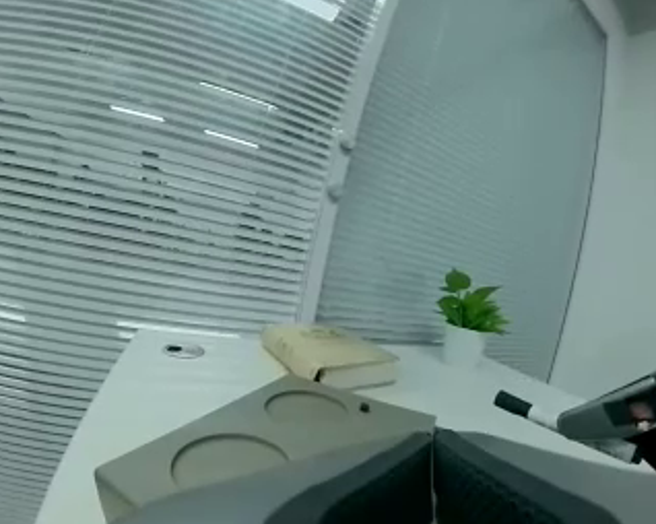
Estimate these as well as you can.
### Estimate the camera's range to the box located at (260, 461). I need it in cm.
Approximately 20.0 cm.

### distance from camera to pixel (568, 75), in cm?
Looks like 88.8 cm.

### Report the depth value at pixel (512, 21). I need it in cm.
I'd estimate 77.8 cm.

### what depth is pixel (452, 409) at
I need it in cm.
It's about 41.0 cm away.

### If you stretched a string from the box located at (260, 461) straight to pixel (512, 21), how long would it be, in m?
About 1.269 m, straight-line.

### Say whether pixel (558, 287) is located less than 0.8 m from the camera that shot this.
Nope

